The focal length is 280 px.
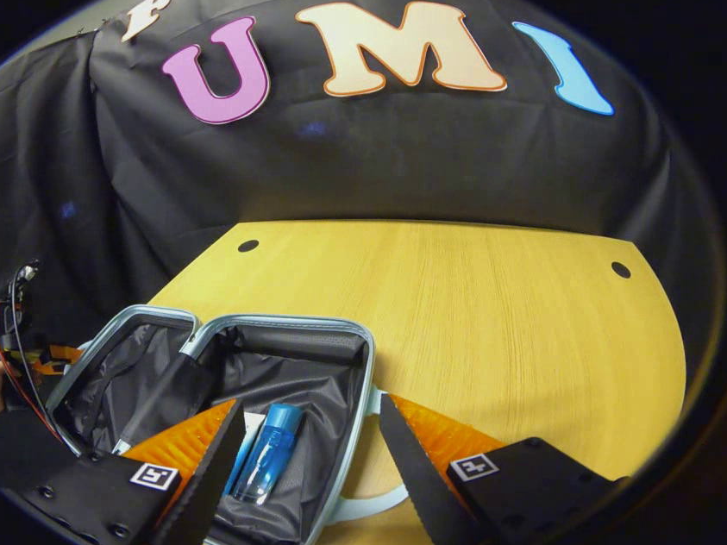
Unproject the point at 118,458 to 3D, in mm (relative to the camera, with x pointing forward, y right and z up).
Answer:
(44, -79, -73)

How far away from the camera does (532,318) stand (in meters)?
0.376

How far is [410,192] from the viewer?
1.996ft

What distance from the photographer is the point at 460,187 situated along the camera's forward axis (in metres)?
0.578

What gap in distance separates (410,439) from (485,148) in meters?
0.611

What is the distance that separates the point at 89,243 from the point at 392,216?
0.921 metres

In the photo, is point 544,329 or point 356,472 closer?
point 356,472

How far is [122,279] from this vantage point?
0.695m

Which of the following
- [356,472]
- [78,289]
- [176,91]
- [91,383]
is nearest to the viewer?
[356,472]

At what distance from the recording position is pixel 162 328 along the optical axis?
35.9 centimetres

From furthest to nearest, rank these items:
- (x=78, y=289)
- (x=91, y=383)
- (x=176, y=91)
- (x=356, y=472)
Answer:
(x=78, y=289)
(x=176, y=91)
(x=91, y=383)
(x=356, y=472)

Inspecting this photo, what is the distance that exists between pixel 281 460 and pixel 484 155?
2.263 feet

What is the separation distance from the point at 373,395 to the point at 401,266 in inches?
11.86

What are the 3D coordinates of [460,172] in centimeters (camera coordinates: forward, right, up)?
(55.6, 22.4, 24.6)

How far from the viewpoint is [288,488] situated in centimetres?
20.9

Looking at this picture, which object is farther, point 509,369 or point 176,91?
point 176,91

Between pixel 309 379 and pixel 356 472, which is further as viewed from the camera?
pixel 309 379

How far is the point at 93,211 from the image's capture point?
54.3 centimetres

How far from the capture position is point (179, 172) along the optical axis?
24.67 inches

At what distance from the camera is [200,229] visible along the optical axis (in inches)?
29.84

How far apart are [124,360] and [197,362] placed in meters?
0.182

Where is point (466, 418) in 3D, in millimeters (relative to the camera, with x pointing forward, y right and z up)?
(266, 128, -185)

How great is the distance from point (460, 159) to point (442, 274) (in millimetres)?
294
